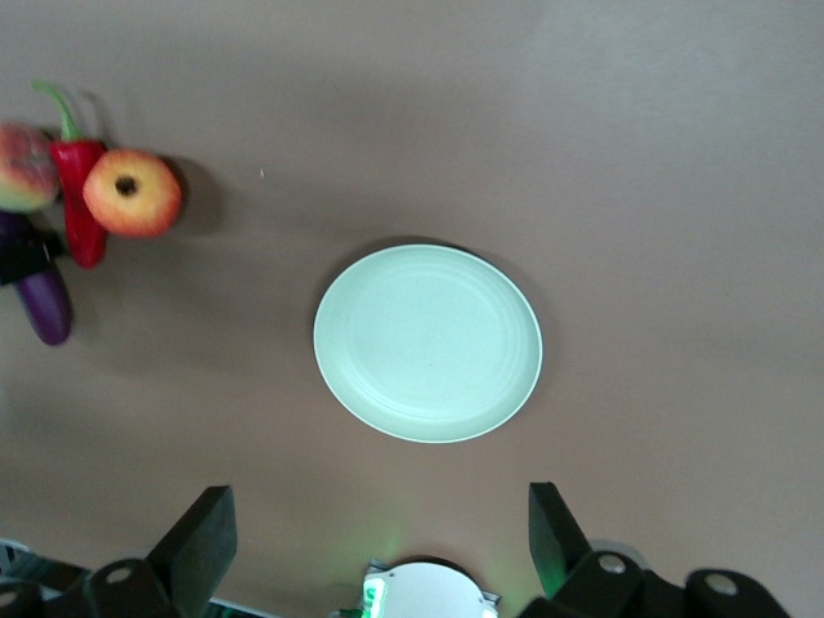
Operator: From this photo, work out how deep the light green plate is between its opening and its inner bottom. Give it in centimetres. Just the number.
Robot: 1.9
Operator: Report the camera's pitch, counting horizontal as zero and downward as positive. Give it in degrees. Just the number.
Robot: 62
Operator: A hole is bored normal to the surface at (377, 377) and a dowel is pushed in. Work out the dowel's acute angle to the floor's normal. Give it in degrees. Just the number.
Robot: 7
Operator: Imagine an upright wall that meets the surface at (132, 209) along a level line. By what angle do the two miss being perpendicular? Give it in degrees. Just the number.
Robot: 25
